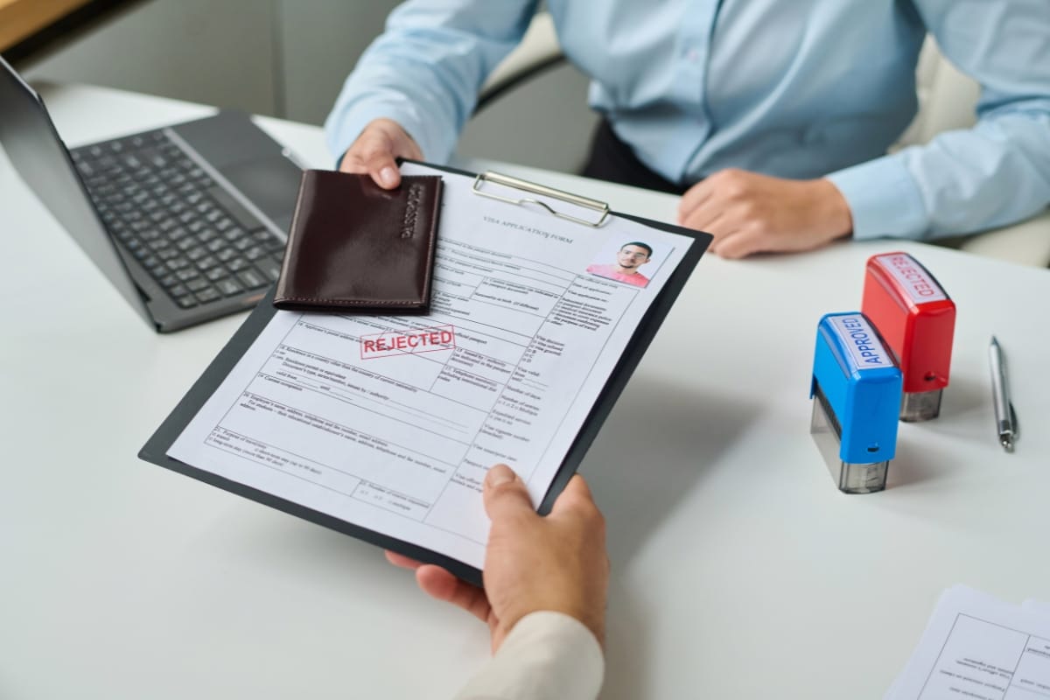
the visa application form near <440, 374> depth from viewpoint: 105.0cm
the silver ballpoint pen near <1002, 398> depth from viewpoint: 111.8cm
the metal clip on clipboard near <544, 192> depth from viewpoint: 114.8cm
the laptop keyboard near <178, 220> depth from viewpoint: 129.3cm
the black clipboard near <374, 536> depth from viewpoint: 98.6cm
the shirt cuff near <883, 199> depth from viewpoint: 129.3cm
